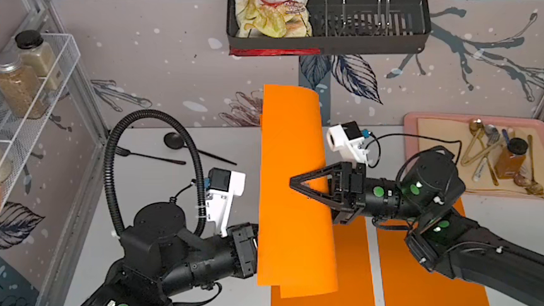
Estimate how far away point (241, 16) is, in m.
0.897
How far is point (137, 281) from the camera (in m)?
0.534
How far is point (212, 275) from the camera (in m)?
0.578
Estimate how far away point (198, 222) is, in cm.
60.6
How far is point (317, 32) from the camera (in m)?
0.949
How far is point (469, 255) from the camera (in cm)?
58.2
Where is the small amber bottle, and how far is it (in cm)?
(510, 164), 107.2 cm
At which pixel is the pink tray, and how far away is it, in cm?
(411, 120), 124.4 cm
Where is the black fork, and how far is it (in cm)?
(120, 151), 119.8 cm
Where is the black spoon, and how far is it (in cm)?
(172, 141), 118.4 cm
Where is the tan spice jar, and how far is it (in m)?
(33, 52), 0.815 m
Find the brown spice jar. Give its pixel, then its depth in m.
(19, 83), 0.760 m
